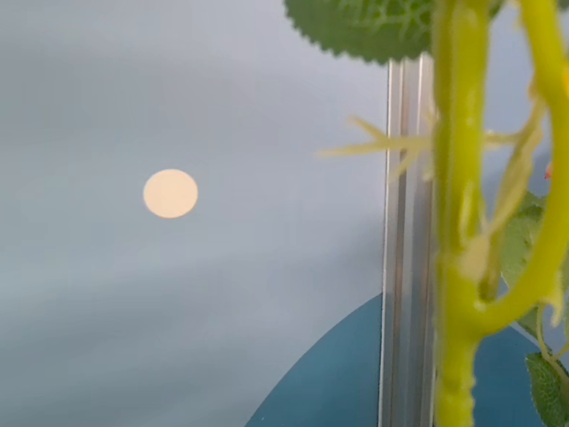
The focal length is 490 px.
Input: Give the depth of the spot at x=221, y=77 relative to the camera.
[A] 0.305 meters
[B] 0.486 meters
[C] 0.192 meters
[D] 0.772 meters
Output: A
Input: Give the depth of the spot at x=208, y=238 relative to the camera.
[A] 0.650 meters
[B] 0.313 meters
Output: B
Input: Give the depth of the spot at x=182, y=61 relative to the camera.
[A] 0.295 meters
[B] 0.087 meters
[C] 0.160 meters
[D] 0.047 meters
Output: A
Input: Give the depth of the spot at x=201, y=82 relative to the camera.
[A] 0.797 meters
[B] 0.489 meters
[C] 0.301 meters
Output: C
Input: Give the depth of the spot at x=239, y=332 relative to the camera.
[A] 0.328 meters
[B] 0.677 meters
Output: A
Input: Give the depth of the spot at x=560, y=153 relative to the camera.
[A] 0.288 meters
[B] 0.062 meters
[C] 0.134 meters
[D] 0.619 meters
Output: B
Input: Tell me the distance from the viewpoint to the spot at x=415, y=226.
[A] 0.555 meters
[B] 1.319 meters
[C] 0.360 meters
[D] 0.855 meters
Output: C
